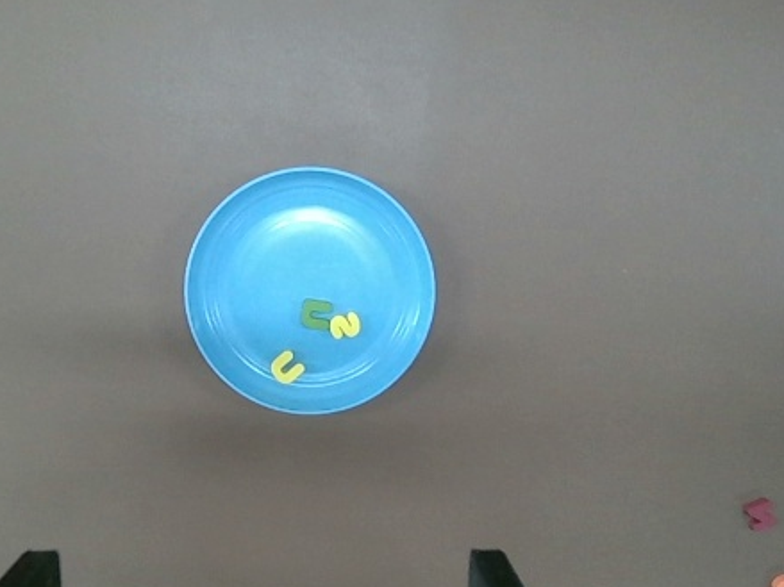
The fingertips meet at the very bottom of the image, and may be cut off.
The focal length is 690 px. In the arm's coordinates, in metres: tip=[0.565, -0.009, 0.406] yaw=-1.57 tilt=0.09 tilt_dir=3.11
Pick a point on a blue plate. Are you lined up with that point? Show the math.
Blue plate: at (311, 282)
Going straight down, the gripper lands at: (300, 289)
Gap right in the image: about 0.009 m
Gap up in the image: about 0.006 m
Image right, in the arm's axes = (cos(yaw), sin(yaw)) = (cos(-1.57), sin(-1.57)) = (0.001, -1.000)
Image up, in the arm's axes = (-sin(yaw), cos(yaw)) = (1.000, 0.001)
Move = gap right * image right + gap up * image up = 0.009 * (0.001, -1.000) + 0.006 * (1.000, 0.001) = (0.006, -0.009) m
Goal = tip + move = (0.565, -0.009) + (0.006, -0.009) = (0.571, -0.018) m
Distance to move = sqrt(0.006^2 + (-0.009)^2) = 0.011 m
Lined up (within 0.02 m)? 0.011 < 0.02, so yes
